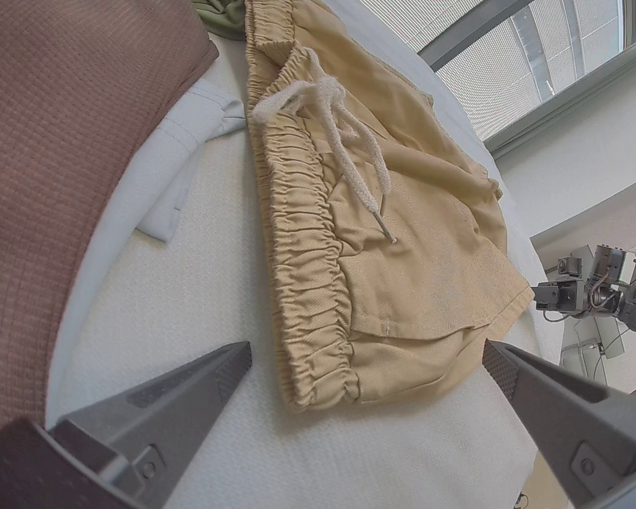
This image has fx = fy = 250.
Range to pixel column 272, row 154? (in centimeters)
10.9cm
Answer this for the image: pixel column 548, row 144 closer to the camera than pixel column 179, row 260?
no
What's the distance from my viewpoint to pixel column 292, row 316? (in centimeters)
9.0cm
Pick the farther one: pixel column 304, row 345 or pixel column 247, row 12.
pixel column 247, row 12
